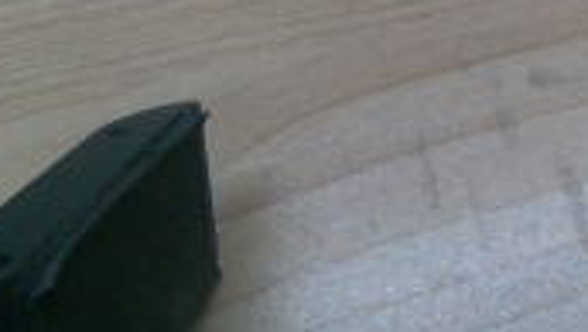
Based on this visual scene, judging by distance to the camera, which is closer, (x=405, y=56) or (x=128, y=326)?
(x=128, y=326)

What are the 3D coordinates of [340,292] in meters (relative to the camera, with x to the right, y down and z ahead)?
(0.006, 0.017, 0.101)

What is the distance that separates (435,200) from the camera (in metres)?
0.102

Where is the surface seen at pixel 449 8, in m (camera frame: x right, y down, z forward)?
(0.024, -0.025, 0.114)

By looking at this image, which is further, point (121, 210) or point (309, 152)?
point (309, 152)

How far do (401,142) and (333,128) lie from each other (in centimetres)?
1.0

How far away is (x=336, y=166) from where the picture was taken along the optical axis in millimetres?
108

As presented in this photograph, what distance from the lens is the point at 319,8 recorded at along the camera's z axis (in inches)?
4.67

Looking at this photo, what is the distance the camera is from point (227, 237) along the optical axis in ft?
0.352

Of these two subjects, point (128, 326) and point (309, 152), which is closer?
point (128, 326)

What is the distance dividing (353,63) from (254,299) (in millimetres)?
37

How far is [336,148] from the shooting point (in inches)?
4.28

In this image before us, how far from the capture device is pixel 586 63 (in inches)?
4.15

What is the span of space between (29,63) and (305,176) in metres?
0.049

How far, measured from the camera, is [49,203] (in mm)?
73

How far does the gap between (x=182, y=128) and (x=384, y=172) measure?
32 millimetres

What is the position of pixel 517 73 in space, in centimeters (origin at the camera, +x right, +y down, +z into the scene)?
(3.3, -1.4, 10.7)

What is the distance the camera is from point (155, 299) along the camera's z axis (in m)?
0.081

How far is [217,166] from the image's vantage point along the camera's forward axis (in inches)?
4.40

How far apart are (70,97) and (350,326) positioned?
0.056 m
